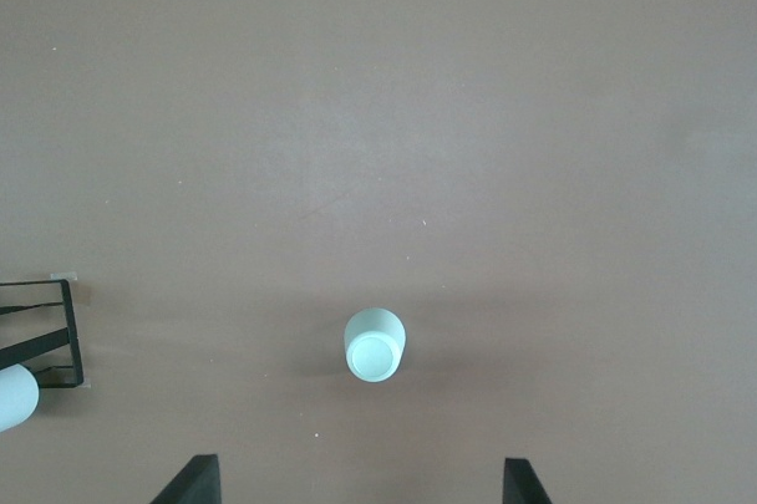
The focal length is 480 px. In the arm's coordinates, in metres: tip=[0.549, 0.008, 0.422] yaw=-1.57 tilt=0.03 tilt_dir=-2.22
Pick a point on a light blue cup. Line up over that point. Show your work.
Light blue cup: at (375, 336)
Going straight down, the gripper lands at: (379, 297)
Offset right in the image ≈ -0.003 m
Offset up in the image ≈ -0.028 m
Image right, in the arm's axes = (cos(yaw), sin(yaw)) = (cos(-1.57), sin(-1.57)) = (0.001, -1.000)
Image up, in the arm's axes = (-sin(yaw), cos(yaw)) = (1.000, 0.001)
Move = offset right × image right + offset up × image up = -0.003 × (0.001, -1.000) + (-0.028) × (1.000, 0.001) = (-0.028, 0.003) m
New position = tip + move = (0.549, 0.008) + (-0.028, 0.003) = (0.521, 0.011) m
Distance to move = √((-0.028)² + 0.003²) = 0.028 m
Already lined up (within 0.02 m)? 0.028 ≥ 0.02, so no
